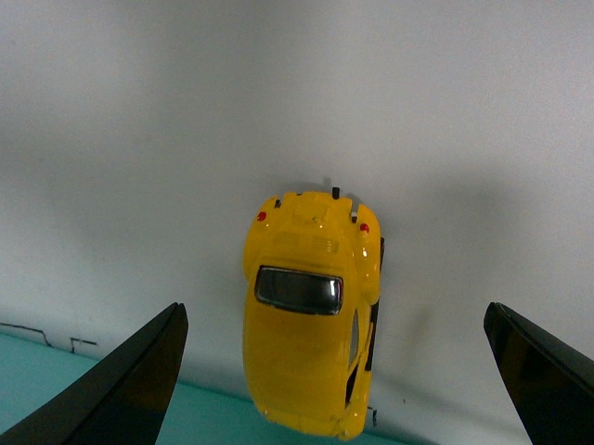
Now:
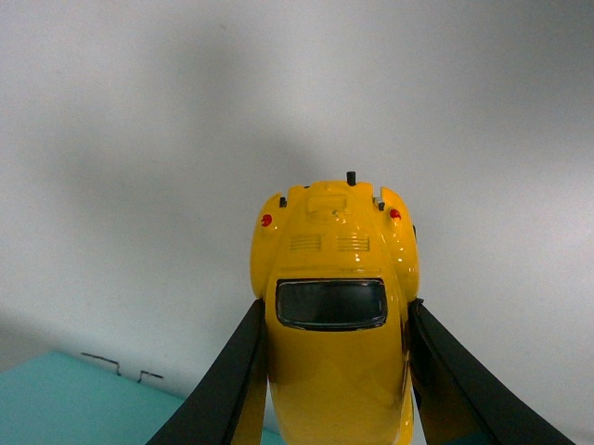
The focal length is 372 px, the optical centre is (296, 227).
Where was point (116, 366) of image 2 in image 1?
[42, 335]
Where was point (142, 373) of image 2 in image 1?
[72, 340]
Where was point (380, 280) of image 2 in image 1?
moved
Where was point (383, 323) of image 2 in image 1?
moved
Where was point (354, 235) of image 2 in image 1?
moved
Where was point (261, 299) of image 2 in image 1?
on the gripper
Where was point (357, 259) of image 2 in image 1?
moved
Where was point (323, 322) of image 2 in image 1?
moved
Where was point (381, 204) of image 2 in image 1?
moved
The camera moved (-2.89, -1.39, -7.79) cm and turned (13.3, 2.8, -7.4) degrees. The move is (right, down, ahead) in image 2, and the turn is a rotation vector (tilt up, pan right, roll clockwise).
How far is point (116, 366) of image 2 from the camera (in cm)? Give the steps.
Same point in image 1: (42, 335)
Lens distortion: small
Without the rotation = (42, 335) rotated by (-13.3, -2.8, 7.4) degrees = (-31, 402)
Parallax in x = -31 − 116 = -147 px
Pixels from centre = -31 − 296 = -327 px
Depth = (focal length × move right − pixels from centre × move ahead) / parallax = (372 × (-2.89) − (-327) × (-7.79)) / (-147) = (-1075.08 − 2547.33) / (-147) = -3622.41 / (-147) = 24.6 cm
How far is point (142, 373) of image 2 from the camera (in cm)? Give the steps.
Same point in image 1: (72, 340)
Lens distortion: small
Without the rotation = (72, 340) rotated by (-13.3, -2.8, 7.4) degrees = (2, 412)
Parallax in x = 2 − 142 = -140 px
Pixels from centre = 2 − 296 = -294 px
Depth = (focal length × move right − pixels from centre × move ahead) / parallax = (372 × (-2.89) − (-294) × (-7.79)) / (-140) = (-1075.08 − 2290.26) / (-140) = -3365.34 / (-140) = 24.0 cm
